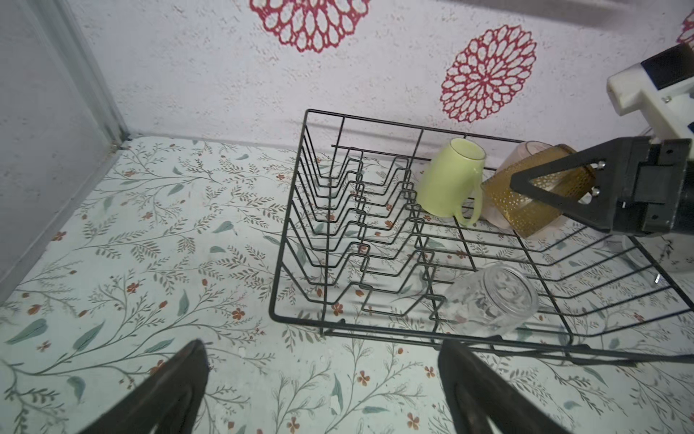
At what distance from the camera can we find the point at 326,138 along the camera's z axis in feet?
1.831

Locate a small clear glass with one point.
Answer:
[492,304]

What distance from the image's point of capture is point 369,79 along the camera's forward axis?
18.66 inches

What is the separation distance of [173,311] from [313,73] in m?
0.430

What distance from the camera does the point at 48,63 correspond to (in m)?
0.386

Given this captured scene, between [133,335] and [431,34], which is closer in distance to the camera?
[133,335]

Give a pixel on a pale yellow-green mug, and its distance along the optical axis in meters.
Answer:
[448, 178], 0.380 meters

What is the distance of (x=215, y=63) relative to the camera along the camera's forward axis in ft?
1.448

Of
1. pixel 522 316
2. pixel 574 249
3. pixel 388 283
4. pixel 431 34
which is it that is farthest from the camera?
pixel 574 249

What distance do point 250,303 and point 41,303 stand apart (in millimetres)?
239

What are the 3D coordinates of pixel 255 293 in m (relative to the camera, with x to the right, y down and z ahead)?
(-0.095, 0.098, 0.327)

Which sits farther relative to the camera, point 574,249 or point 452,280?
point 574,249

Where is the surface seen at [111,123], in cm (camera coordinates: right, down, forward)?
(-43.3, -17.3, 49.1)

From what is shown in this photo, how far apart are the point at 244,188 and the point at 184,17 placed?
0.271m

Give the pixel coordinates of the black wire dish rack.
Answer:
(300, 210)

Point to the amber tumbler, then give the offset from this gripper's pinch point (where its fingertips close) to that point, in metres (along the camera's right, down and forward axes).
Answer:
(522, 211), offset (0.207, -0.055, 0.160)

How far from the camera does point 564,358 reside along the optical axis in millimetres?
320

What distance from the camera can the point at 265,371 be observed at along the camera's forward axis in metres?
0.273

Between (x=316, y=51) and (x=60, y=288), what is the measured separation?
0.494 meters

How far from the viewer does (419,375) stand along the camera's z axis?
0.290 meters

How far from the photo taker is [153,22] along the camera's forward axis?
396 millimetres

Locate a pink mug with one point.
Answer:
(526,152)
